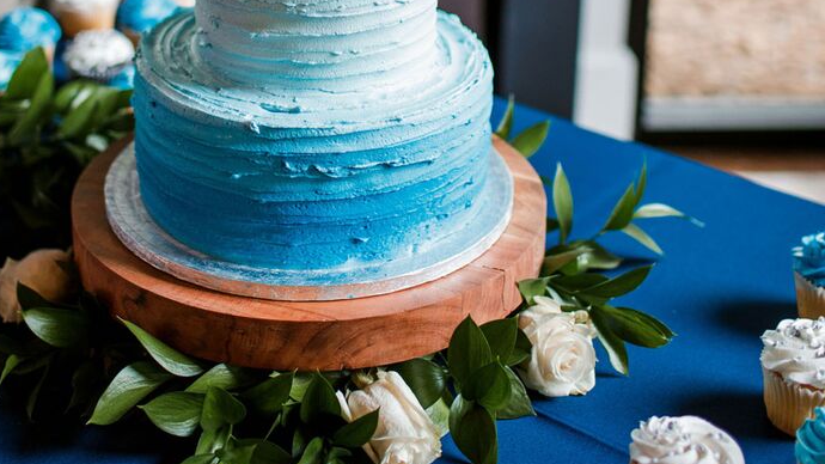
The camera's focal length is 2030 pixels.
**Question:** How far away from the viewer does the wooden slab round stand at [306, 321] sit? Use metres. A rough figure will do.
**Answer:** ~1.3 m

**Question:** Depth to the two-tier wedding cake at [317, 96], please. Use metres. A rough figure will do.
**Answer:** ~1.4 m

**Question:** I'm curious how long the wooden slab round stand at [306, 321] is. Use metres. A rough figure will do.
**Answer:** ~0.3 m

